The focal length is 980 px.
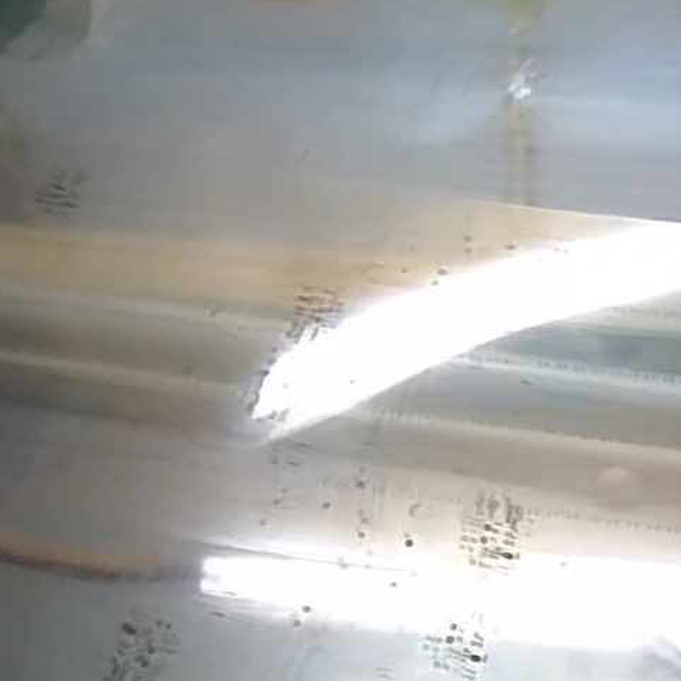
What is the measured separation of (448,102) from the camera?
755 mm

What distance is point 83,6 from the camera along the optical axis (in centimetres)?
81.4

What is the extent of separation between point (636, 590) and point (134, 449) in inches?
10.52

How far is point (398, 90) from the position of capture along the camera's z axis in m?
0.755

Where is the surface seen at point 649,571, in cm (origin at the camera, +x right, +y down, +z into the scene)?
(16.1, 12.0, 48.4)

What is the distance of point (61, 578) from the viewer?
0.559 m

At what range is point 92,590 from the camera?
0.560 meters

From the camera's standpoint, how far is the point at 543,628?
0.470 m

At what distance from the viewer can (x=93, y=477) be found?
1.757ft

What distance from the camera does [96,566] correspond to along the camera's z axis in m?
0.553

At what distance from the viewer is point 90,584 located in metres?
0.559

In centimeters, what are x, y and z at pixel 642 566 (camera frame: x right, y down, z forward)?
(15.8, 11.8, 48.6)

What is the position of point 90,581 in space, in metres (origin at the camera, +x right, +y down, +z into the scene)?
(-0.131, 0.132, 0.558)
